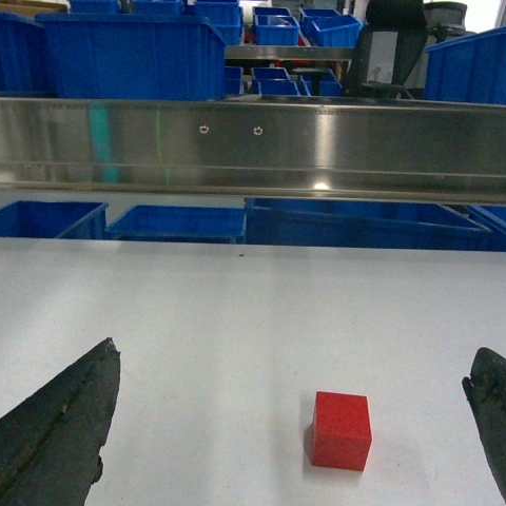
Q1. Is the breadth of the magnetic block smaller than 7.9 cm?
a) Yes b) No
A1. a

